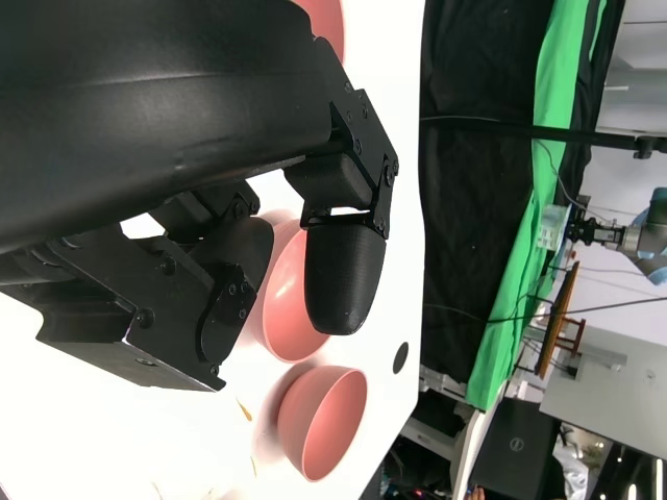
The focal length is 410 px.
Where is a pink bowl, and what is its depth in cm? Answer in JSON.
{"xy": [320, 436], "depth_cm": 46.7}
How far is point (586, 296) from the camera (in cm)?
162.9
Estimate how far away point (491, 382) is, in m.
1.11
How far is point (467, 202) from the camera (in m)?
0.93
